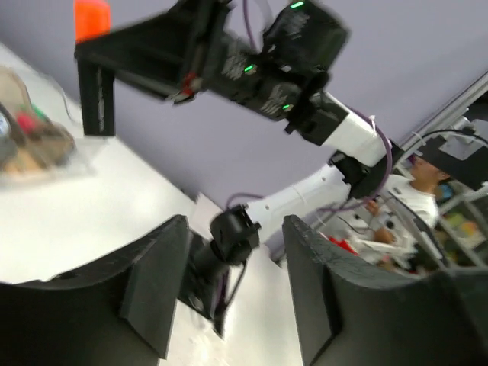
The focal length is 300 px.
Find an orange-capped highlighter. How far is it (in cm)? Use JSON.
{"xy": [92, 13], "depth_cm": 21.1}
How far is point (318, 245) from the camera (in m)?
0.099
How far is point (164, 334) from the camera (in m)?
0.113
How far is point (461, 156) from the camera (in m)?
0.735
